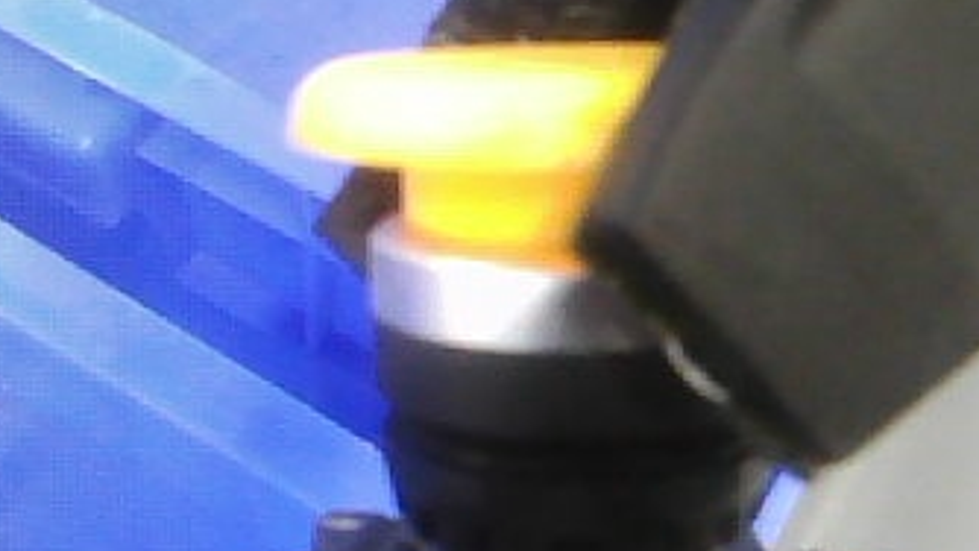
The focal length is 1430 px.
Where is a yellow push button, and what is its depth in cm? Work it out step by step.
Position in the image: (496, 136)
Edges: (474, 48), (474, 253)
Span in pixels = 253 − 48 = 205 px
Physical span ≈ 1.3 cm
Depth = focal length × physical span ÷ span in pixels = 1430 × 1.3 ÷ 205 = 9.1 cm
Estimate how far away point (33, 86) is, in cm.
29.0
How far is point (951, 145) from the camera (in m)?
0.076
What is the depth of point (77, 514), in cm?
31.0
